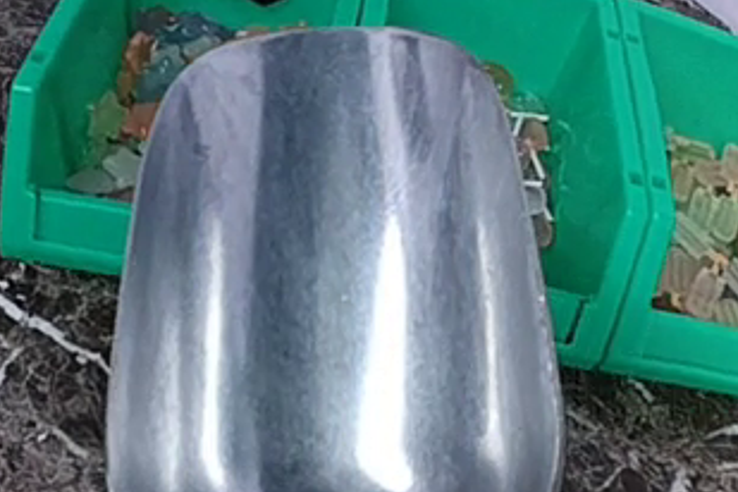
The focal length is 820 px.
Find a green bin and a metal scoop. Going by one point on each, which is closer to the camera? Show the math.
Green bin: pixel (710, 84), depth ≈ 37.7 cm
Metal scoop: pixel (337, 411), depth ≈ 10.0 cm
Depths: 10.0 < 37.7
Closer to the camera: metal scoop
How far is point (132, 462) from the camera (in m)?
0.096
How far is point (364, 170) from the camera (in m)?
0.108
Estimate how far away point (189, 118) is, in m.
0.113
